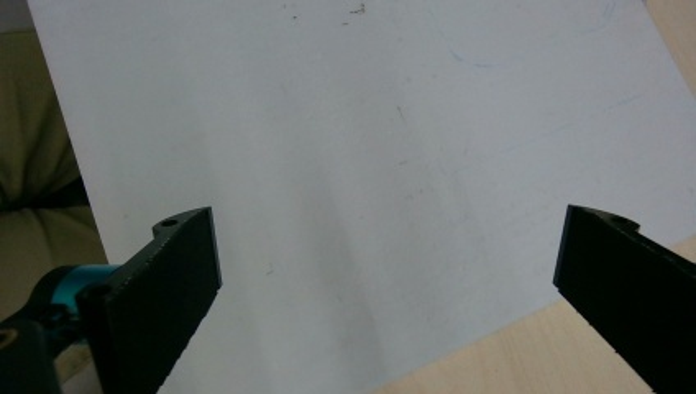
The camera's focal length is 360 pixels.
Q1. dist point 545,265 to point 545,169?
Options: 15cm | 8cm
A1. 8cm

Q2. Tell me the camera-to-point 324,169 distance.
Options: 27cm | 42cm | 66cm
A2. 27cm

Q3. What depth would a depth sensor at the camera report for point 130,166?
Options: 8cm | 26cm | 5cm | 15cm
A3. 26cm

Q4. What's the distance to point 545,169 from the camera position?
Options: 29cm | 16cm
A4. 29cm

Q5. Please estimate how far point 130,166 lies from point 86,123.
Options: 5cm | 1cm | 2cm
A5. 5cm

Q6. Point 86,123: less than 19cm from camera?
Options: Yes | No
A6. No

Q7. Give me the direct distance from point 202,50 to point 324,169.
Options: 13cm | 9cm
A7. 13cm

